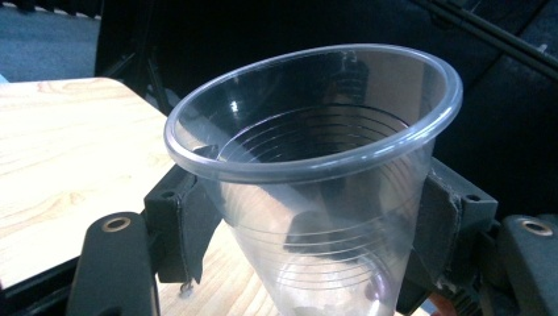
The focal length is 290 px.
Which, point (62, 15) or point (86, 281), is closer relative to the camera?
point (86, 281)

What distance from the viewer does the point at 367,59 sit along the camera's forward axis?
11.1 cm

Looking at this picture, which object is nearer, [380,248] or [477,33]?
[380,248]

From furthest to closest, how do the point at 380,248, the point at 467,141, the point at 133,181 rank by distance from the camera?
the point at 467,141, the point at 133,181, the point at 380,248

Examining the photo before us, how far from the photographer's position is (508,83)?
0.78m

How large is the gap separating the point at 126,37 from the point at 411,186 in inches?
55.09

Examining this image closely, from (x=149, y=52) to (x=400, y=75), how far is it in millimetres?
1315

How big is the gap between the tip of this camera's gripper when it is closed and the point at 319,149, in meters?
0.04

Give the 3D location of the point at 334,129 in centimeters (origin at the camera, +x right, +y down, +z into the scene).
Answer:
(2.8, -1.4, 14.2)

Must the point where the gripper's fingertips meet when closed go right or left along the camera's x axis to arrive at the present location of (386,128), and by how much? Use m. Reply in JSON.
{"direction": "right", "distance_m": 0.034}

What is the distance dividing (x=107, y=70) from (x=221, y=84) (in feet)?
4.57

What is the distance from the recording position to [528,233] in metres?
0.06

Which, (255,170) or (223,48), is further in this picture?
(223,48)

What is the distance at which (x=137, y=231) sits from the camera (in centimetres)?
6.9

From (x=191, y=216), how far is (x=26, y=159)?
28.6 cm

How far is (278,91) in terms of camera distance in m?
0.14

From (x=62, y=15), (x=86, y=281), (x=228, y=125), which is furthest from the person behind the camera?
(x=62, y=15)

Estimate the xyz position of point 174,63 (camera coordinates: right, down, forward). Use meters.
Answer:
(-0.461, -0.416, 1.254)

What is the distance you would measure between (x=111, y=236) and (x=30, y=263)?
0.673 feet

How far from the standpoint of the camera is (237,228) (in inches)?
3.20

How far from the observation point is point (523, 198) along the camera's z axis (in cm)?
84.1

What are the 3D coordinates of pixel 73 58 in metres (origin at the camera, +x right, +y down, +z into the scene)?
(-1.121, -0.543, 1.541)

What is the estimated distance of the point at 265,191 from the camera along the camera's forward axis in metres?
0.07

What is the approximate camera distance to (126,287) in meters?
0.05

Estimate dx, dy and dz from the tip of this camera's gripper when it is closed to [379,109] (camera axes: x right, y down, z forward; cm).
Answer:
(3.1, -2.7, 0.3)

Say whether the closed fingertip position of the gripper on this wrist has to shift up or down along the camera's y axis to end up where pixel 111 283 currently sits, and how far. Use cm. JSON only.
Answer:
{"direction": "down", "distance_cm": 1.6}

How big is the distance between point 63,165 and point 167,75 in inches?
44.16
